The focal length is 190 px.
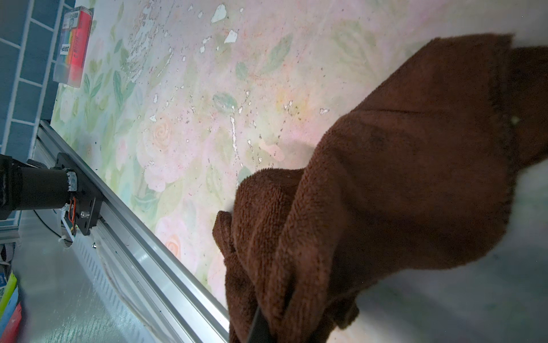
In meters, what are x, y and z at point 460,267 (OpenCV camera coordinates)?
(0.101, 0.047, 0.105)

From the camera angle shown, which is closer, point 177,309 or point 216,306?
point 216,306

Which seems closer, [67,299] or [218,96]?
[218,96]

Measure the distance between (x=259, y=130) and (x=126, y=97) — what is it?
255 millimetres

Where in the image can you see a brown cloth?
(400,177)

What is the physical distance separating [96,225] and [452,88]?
1.509 feet

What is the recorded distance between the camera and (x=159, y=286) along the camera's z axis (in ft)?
0.752

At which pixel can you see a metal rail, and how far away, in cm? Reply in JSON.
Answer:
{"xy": [133, 231], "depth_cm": 26.4}

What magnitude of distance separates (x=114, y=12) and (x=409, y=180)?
0.495 metres

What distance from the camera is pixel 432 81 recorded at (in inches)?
4.17

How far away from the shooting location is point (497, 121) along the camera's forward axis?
0.314 ft

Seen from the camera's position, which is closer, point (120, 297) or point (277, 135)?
point (277, 135)

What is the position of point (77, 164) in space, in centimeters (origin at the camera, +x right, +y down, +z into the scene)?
(-37.8, -2.1, 36.7)

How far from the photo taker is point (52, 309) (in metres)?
0.380

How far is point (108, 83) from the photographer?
325 millimetres

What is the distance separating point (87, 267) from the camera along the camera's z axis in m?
0.317

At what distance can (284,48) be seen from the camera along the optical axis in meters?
0.166

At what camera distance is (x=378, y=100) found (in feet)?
0.389

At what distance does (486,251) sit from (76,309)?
53.2 centimetres
